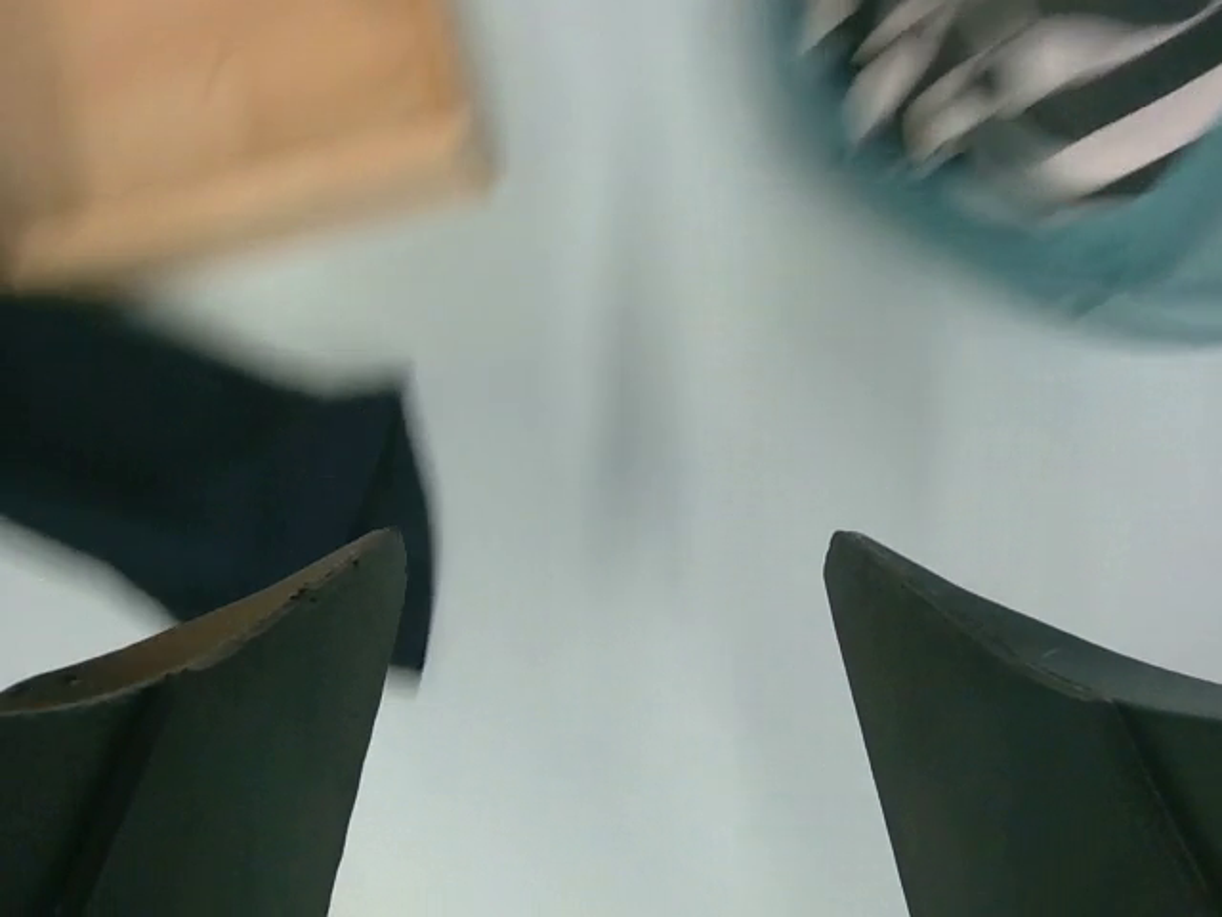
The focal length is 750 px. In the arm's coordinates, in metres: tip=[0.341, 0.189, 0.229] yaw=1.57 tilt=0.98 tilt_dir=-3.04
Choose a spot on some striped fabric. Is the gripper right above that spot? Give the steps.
Striped fabric: pixel (1072, 100)
Going straight down, the gripper lands at: (691, 536)
Gap right in the picture ≈ 0.137 m
Gap up in the picture ≈ 0.145 m
Picture right, in the arm's axes = (cos(yaw), sin(yaw)) = (cos(1.57), sin(1.57)) = (0.001, 1.000)
Picture up, in the arm's axes = (-sin(yaw), cos(yaw)) = (-1.000, 0.001)
Move = gap right * picture right + gap up * picture up = 0.137 * (0.001, 1.000) + 0.145 * (-1.000, 0.001) = (-0.145, 0.137) m
New position = tip + move = (0.341, 0.189) + (-0.145, 0.137) = (0.196, 0.326) m
Length of the move = sqrt((-0.145)^2 + 0.137^2) = 0.199 m
Lined up (within 0.02 m)? 0.199 >= 0.02, so no
